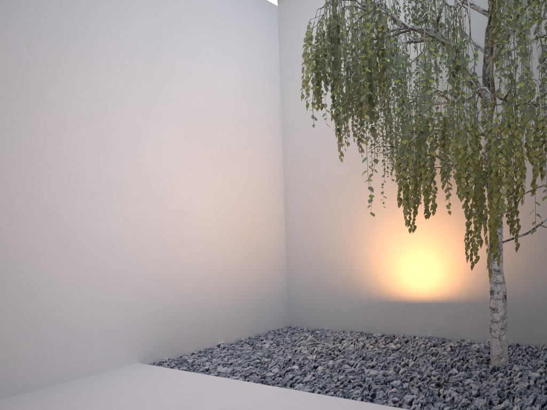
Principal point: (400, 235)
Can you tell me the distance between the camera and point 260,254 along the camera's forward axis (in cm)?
423

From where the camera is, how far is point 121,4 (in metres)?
3.22

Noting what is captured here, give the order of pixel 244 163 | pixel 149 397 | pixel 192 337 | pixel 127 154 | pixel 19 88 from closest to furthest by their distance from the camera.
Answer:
pixel 149 397 < pixel 19 88 < pixel 127 154 < pixel 192 337 < pixel 244 163

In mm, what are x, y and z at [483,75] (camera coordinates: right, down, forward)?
(497, -995, 2786)

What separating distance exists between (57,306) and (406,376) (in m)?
2.23

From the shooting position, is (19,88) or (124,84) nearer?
(19,88)

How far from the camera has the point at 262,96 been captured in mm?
4308

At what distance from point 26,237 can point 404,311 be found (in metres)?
2.62

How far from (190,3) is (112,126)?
4.26ft

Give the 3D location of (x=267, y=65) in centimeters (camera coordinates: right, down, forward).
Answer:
(-132, -165, 438)

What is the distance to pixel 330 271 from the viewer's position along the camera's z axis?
4.21m

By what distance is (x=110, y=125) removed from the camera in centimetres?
312

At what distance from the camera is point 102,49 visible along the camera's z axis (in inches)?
122

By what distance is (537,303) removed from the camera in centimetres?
323

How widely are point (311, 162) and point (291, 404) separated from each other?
263 cm

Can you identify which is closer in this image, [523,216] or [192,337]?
[523,216]

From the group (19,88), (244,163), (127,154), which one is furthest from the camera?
(244,163)

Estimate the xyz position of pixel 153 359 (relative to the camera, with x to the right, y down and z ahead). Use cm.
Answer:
(-181, 92, 333)

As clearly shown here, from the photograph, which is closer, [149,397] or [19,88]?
[149,397]

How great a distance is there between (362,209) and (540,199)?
1.56 metres

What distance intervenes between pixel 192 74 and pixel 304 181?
1311mm

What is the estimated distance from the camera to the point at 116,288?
10.2 feet

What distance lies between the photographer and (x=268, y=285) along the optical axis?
4.30 metres
